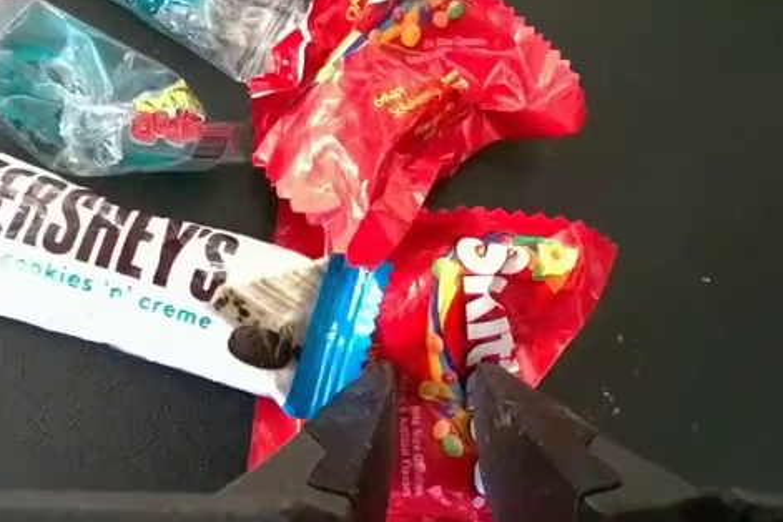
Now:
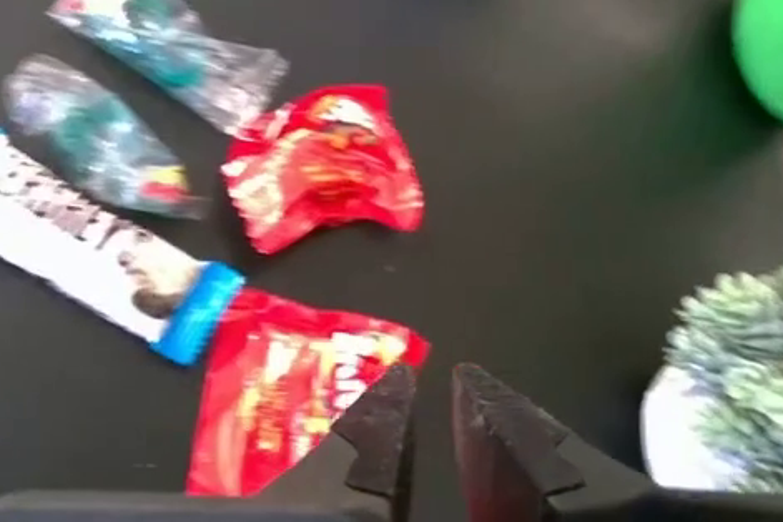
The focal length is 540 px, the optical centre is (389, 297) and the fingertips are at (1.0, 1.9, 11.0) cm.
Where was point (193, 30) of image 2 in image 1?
out of view
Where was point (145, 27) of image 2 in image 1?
out of view
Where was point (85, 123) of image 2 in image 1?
[24, 65]
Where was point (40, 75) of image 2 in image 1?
out of view
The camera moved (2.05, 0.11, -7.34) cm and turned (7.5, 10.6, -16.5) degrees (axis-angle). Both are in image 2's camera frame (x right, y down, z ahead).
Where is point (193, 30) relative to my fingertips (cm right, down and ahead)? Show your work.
Same point in image 1: out of view, so can't triangulate
Estimated depth ≈ 19.5 cm
Right of the camera = (x - centre x) · depth / focal length = (193 - 389) · 19.5 / 540 = -7.1 cm
Down from the camera = (y - centre y) · depth / focal length = (30 - 297) · 19.5 / 540 = -9.6 cm
Offset = (right, down, depth) - fingertips = (-7.1, -9.6, 19.5) - (1.0, 1.9, 11.0) = (-8.1, -11.5, 8.5) cm
Between the fingers? no
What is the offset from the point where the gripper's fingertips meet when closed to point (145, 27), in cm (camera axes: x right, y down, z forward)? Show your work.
Same point in image 1: out of view, so can't triangulate
Estimated depth ≈ 18.5 cm
Right of the camera ≈ -8.4 cm
Down from the camera ≈ -9.4 cm
Offset = (right, down, depth) - fingertips = (-8.4, -9.4, 18.5) - (1.0, 1.9, 11.0) = (-9.4, -11.3, 7.5) cm
Between the fingers? no
